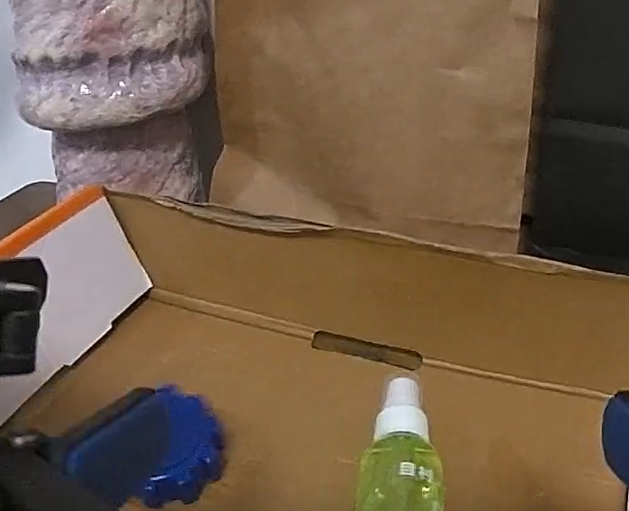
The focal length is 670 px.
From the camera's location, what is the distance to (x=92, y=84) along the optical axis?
37.5 centimetres

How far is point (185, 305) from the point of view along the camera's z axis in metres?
0.384

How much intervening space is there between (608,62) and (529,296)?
0.112m

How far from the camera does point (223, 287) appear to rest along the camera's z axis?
371 mm

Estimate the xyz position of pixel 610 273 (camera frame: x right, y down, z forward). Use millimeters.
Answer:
(142, 9, 301)

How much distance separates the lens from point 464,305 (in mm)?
310

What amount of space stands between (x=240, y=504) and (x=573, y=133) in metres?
0.217

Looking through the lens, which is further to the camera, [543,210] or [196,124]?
[196,124]

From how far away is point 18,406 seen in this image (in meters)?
0.302

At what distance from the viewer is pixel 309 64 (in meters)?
0.373

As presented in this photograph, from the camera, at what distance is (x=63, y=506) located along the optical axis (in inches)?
2.89

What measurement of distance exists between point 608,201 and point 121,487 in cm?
25.4

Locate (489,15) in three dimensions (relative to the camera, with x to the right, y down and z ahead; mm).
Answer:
(88, -123, 318)

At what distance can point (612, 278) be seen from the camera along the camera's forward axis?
27.2cm

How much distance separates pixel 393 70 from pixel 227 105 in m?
0.129

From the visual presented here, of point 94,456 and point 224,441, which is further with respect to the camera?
point 224,441

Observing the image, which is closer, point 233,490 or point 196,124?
point 233,490
